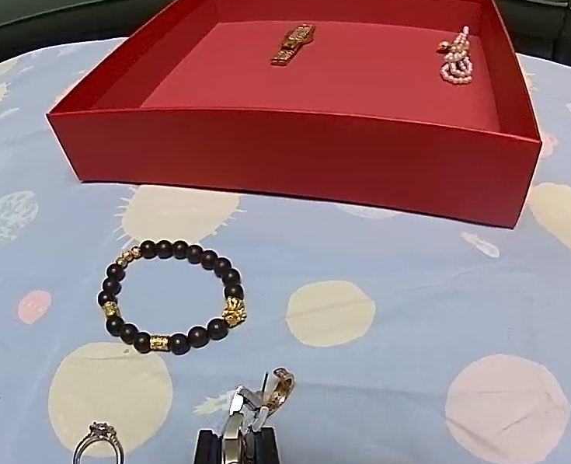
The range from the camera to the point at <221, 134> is 21.3 cm.
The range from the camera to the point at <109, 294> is 19.9 cm.
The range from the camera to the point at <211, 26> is 40.1 cm.
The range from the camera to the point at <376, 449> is 14.3 cm.
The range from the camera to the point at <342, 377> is 16.4 cm.
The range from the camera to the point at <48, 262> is 22.3 cm.
